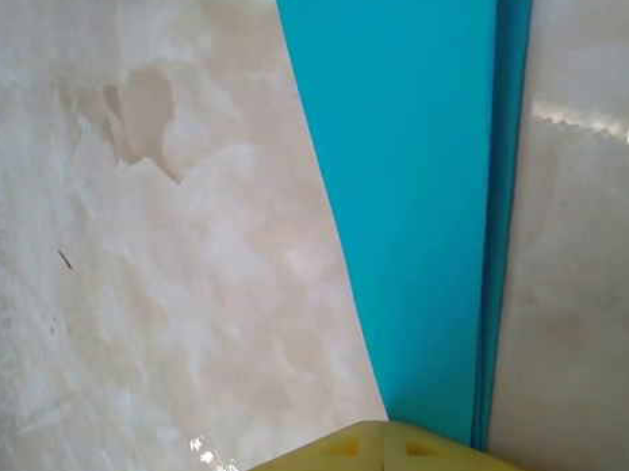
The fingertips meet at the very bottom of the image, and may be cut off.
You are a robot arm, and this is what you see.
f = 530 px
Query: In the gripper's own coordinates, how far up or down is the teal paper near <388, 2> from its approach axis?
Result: Up by 2.8 in.
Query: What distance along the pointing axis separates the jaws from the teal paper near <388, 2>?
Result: Approx. 0.6 in.
